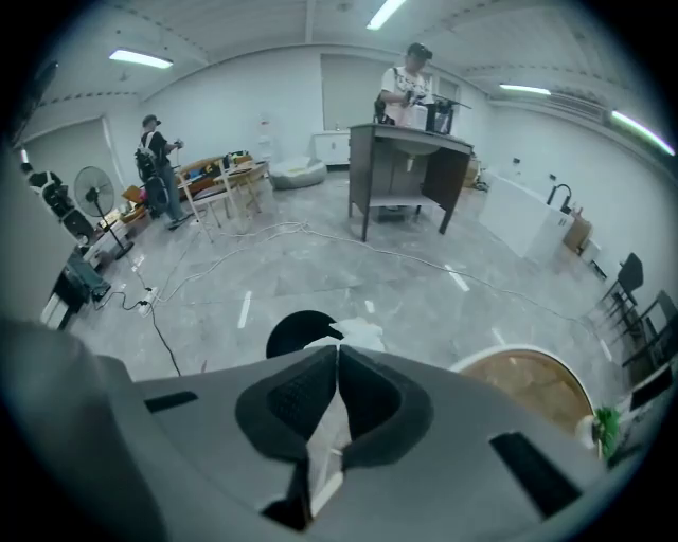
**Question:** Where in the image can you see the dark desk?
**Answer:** (x=408, y=170)

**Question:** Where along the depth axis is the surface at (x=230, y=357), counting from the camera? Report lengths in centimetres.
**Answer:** 55.1 cm

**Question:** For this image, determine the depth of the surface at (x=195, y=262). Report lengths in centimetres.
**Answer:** 101.0 cm

